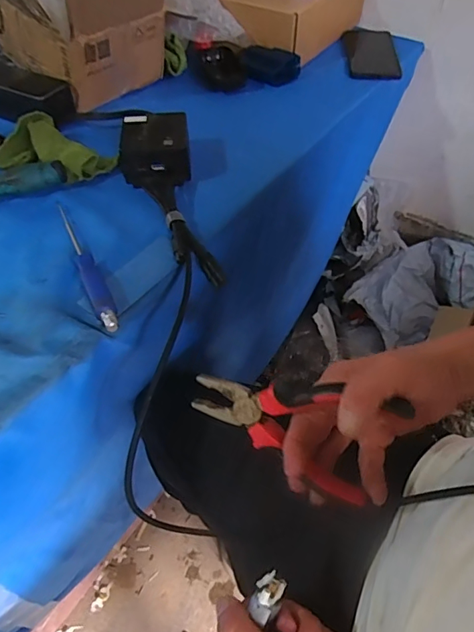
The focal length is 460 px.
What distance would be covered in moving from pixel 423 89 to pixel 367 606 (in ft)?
2.63

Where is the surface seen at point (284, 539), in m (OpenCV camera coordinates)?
(0.057, 0.267, 0.550)

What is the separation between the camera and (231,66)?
0.67 metres

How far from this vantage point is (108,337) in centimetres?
39.2

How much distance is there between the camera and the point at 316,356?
1030 millimetres

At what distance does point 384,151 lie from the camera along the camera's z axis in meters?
0.93

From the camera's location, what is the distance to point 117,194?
508 mm

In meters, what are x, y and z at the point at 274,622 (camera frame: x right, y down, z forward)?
(0.024, 0.198, 0.297)

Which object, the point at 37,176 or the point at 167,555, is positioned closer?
the point at 37,176

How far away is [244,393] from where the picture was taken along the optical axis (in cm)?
34.4

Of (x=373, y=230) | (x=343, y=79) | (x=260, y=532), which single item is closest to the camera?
(x=260, y=532)

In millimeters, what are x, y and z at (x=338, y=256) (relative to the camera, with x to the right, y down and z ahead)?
(216, -127, 973)

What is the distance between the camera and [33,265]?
43.8 cm

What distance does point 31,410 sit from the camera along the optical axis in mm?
352

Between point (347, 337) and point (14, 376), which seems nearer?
point (14, 376)

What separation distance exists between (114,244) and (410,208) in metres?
0.75

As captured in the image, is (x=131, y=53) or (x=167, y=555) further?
(x=167, y=555)

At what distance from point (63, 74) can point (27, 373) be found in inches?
16.60

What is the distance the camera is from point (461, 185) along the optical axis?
89.6 cm

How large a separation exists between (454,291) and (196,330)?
634 millimetres

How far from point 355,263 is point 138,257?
0.63 m

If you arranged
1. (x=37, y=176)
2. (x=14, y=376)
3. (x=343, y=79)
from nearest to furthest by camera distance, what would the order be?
(x=14, y=376) → (x=37, y=176) → (x=343, y=79)

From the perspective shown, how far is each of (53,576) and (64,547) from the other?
0.130 ft
